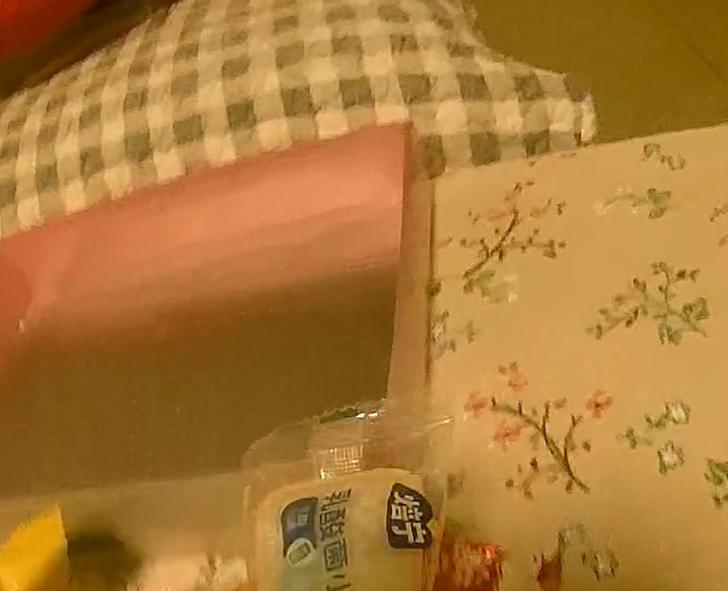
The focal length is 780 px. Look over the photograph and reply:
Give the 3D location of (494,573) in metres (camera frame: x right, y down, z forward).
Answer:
(0.036, 0.075, 0.202)

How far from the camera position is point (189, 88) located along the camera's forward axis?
1.395 feet

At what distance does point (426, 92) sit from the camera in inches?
15.79

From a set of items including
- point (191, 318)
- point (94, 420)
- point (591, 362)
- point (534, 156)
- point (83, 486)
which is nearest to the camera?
point (591, 362)

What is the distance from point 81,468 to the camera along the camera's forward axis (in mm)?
320

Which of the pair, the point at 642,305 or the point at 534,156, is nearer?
the point at 642,305

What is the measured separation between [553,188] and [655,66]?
2.815 ft

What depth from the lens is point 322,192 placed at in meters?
0.39

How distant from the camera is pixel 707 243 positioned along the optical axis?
0.32 m

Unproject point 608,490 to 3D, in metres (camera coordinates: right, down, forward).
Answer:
(0.081, 0.062, 0.243)

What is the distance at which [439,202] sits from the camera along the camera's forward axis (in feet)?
1.26

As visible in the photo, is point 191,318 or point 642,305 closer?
point 642,305

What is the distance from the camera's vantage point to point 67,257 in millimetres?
428

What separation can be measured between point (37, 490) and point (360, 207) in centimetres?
20.6

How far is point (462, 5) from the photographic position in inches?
20.97

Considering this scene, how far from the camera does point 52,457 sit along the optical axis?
332mm

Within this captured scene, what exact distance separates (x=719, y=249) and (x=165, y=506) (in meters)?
0.24

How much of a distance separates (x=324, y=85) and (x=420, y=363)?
0.607ft

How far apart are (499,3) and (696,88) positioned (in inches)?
19.12

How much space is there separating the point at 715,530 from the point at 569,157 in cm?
21.7

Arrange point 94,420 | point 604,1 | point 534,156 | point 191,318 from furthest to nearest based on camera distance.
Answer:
point 604,1 → point 534,156 → point 191,318 → point 94,420

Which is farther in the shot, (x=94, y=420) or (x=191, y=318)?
(x=191, y=318)

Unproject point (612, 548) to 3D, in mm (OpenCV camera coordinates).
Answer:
(79, 76, 226)
